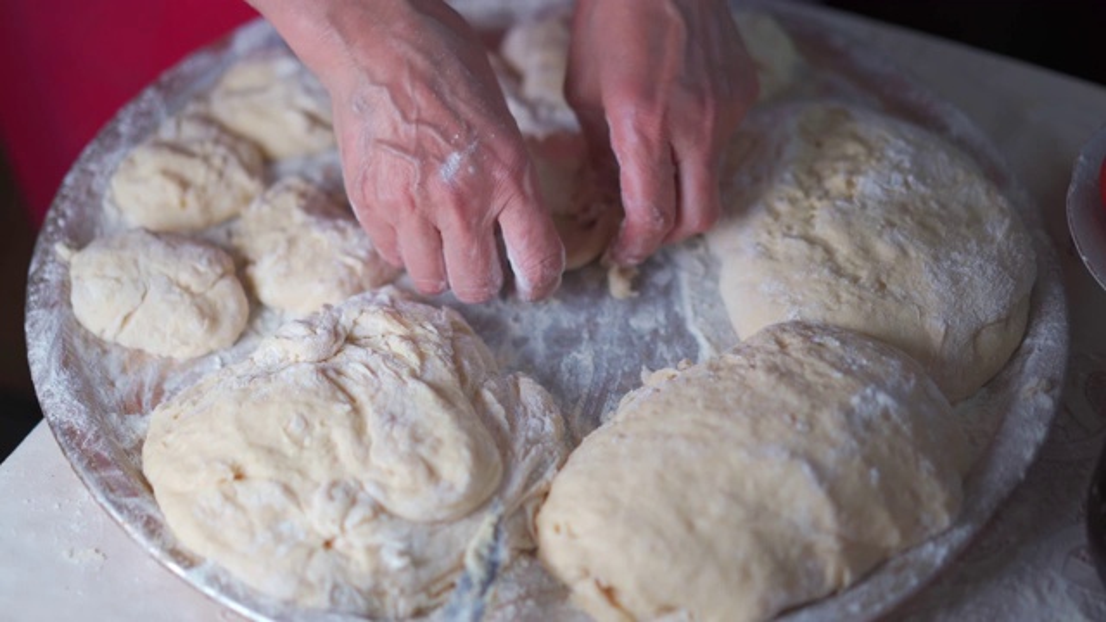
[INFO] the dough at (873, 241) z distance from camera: 0.888 m
